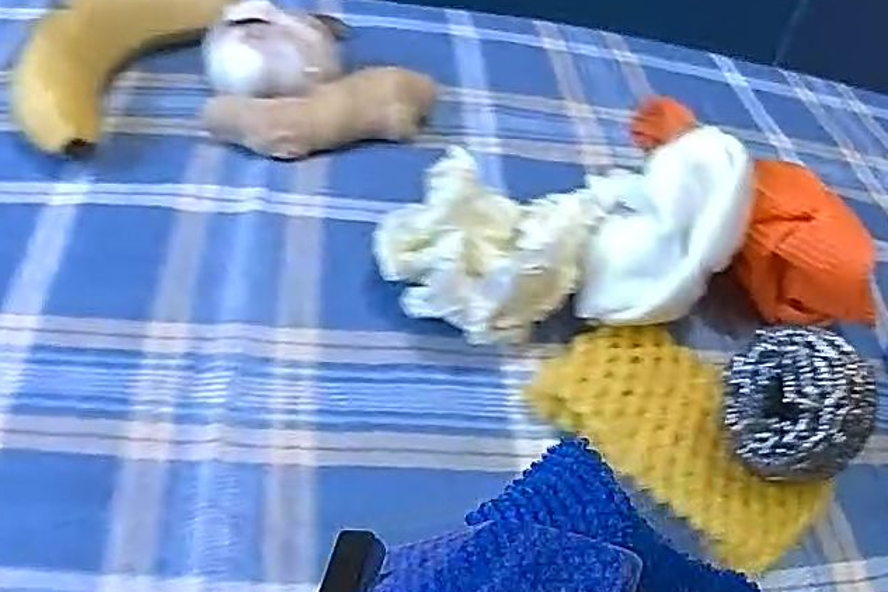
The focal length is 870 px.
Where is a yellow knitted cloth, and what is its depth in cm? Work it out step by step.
Pixel: (622, 385)
Edge pixels: (571, 345), (802, 532)
Size in the image = sqrt((802 - 571)^2 + (532 - 345)^2) = 297 px
Actual size ≈ 8.5 cm
Distance from the camera = focal length * actual size / size in the image = 870 * 8.5 / 297 = 24.9 cm
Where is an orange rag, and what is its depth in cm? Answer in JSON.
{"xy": [801, 265], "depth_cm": 26.4}
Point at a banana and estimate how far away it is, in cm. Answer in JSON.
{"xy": [115, 18], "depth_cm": 31.7}
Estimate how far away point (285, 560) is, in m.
0.199
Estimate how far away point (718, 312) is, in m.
0.301
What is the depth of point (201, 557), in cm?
19.3
